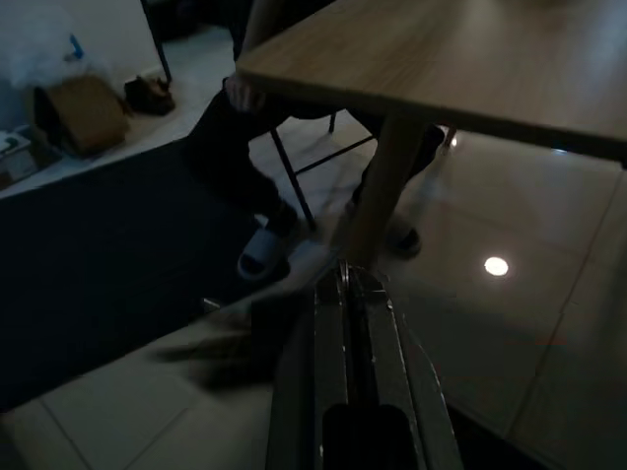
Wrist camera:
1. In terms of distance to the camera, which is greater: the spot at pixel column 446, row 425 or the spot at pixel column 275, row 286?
The spot at pixel column 275, row 286.
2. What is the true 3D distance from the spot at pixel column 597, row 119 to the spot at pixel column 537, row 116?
Approx. 3.3 centimeters.
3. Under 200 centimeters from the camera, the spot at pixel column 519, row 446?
Yes.
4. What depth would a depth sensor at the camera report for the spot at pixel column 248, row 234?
Approx. 114.1 centimeters.
